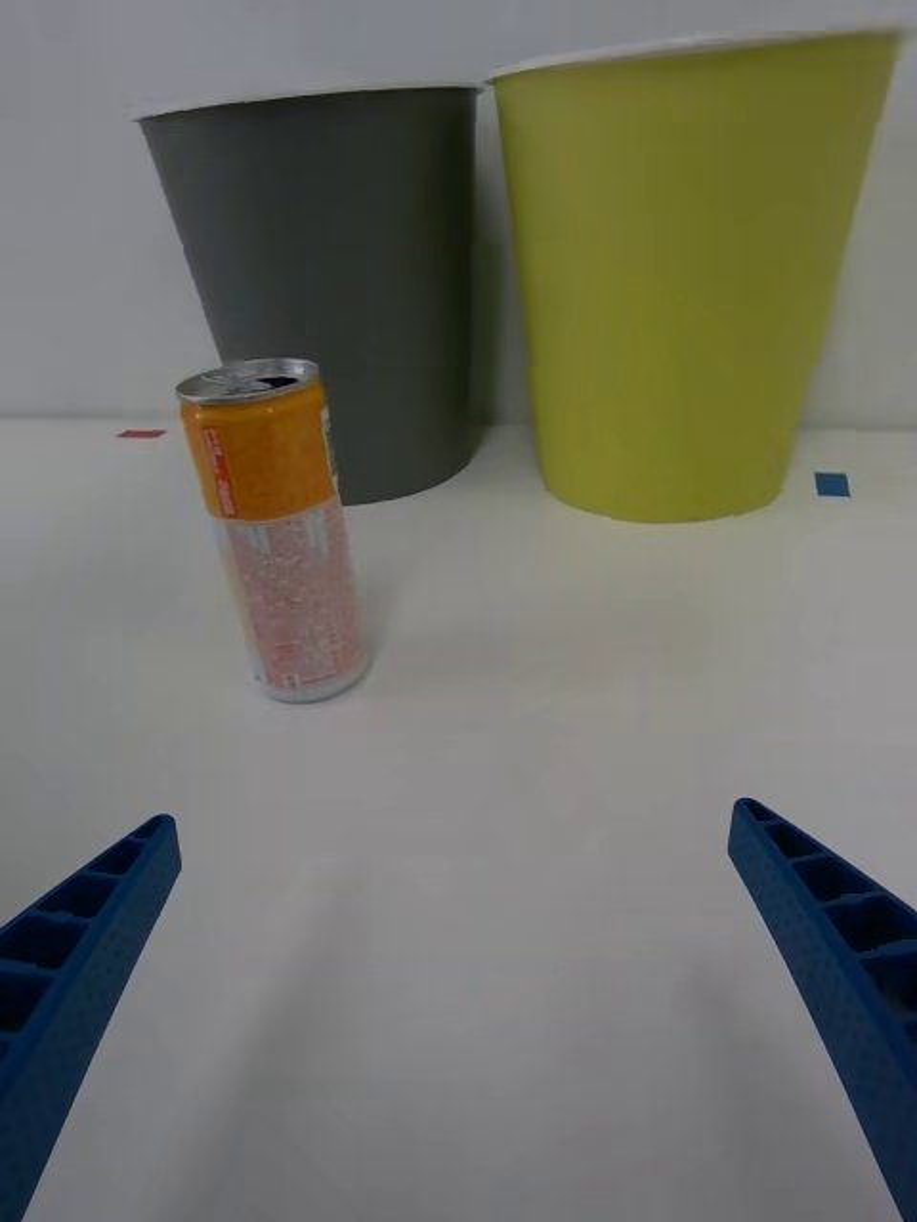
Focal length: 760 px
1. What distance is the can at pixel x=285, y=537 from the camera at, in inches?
10.9 in.
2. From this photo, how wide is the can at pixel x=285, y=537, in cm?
4.7 cm.
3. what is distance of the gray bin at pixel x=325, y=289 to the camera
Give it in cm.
41.9 cm.
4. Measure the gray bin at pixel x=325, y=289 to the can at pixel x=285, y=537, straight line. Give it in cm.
21.1 cm.
